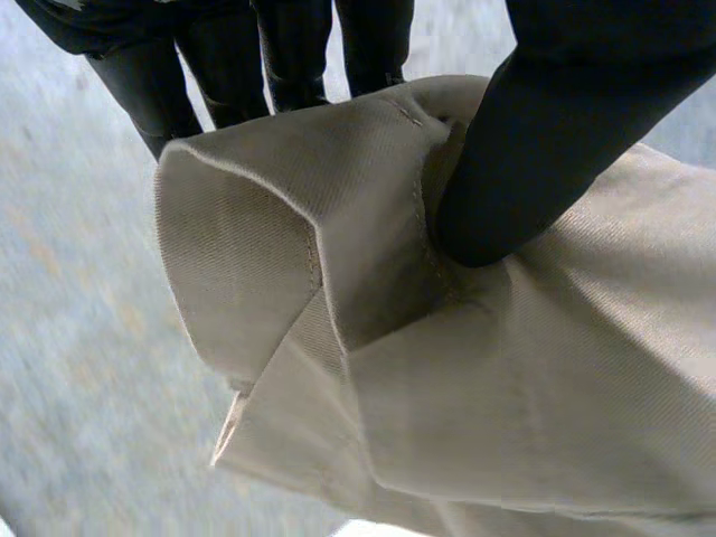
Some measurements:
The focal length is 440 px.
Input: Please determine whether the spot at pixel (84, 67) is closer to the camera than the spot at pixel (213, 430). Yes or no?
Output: yes
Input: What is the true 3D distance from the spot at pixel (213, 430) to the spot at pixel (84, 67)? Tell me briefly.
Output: About 64.9 cm.
